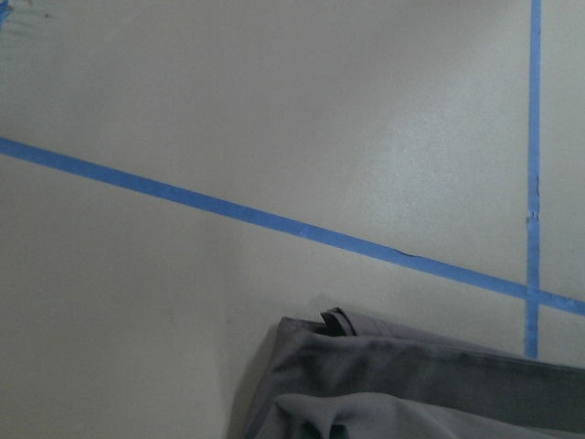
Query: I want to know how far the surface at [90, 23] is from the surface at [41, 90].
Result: Roughly 6 centimetres.
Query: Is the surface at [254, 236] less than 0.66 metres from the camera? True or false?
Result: true
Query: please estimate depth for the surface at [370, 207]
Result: It's roughly 29 centimetres from the lens.
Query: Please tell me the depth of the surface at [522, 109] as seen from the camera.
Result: Roughly 34 centimetres.
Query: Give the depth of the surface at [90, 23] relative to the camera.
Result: Looks like 29 centimetres.
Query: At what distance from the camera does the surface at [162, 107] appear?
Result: 29 centimetres from the camera.
